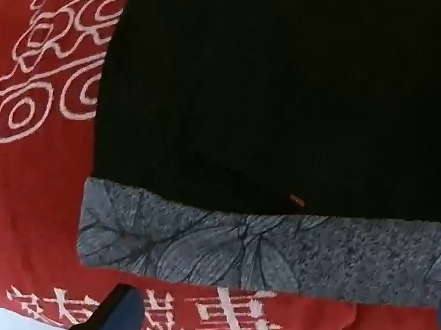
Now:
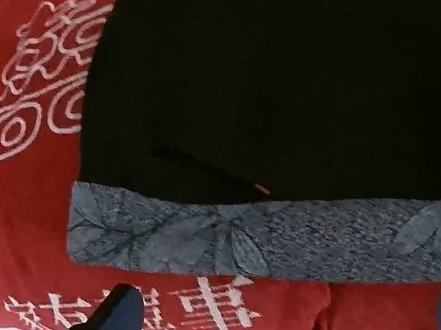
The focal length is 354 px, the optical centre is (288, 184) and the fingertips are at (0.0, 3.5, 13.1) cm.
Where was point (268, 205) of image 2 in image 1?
[303, 219]
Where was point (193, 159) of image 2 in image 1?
[221, 162]
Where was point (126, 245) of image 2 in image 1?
[142, 253]
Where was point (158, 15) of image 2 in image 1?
out of view
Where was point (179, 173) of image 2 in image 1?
[204, 176]
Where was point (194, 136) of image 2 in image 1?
[223, 137]
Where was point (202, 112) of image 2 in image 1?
[234, 110]
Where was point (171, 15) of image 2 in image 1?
out of view
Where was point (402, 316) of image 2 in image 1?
out of view
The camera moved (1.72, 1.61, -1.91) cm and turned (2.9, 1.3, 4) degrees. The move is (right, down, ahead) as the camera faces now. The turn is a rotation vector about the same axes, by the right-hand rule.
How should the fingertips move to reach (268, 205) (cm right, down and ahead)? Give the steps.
Match in image 1: (303, 219)
Lens distortion: small
Without the rotation = (303, 219) rotated by (-2.9, -1.3, -4) degrees = (298, 236)
Parallax in y = 236 − 205 = 31 px
Pixels from centre = 236 − 184 = 52 px
Depth = (focal length × move down − pixels from centre × move ahead) / parallax = (354 × 1.61 − 52 × (-1.91)) / 31 = (569.94 − (-99.32)) / 31 = 669.26 / 31 = 21.6 cm
Right of the camera = (x − centre x) × depth / focal length = (268 − 288) × 21.6 / 354 = -1.2 cm
Down from the camera = (y − centre y) × depth / focal length = (205 − 184) × 21.6 / 354 = 1.3 cm
From the fingertips = (right, down, depth) − fingertips = (-1.2, 1.3, 21.6) − (0.0, 3.5, 13.1) = (-1.2, -2.2, 8.5) cm
Between the fingers? no
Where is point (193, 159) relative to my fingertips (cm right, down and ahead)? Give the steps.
Match in image 1: (221, 162)
Lens distortion: small
Without the rotation = (221, 162) rotated by (-2.9, -1.3, -4) degrees = (212, 185)
Parallax in y = 185 − 159 = 26 px
Pixels from centre = 185 − 184 = 1 px
Depth = (focal length × move down − pixels from centre × move ahead) / parallax = (354 × 1.61 − 1 × (-1.91)) / 26 = (569.94 − (-1.91)) / 26 = 571.85 / 26 = 22.0 cm
Right of the camera ≈ -6.1 cm
Down from the camera ≈ -1.6 cm
From the fingertips = (right, down, depth) − fingertips = (-6.1, -1.6, 22.0) − (0.0, 3.5, 13.1) = (-6.1, -5.1, 8.9) cm
Between the fingers? no
